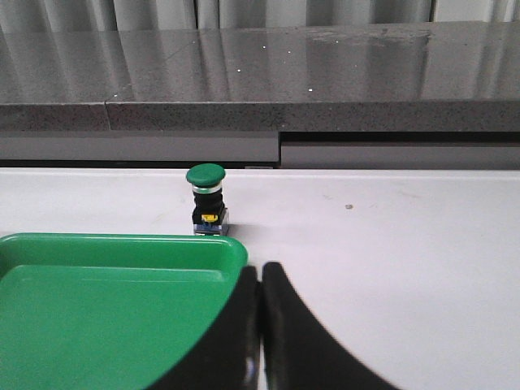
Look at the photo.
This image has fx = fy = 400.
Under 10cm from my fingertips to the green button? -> No.
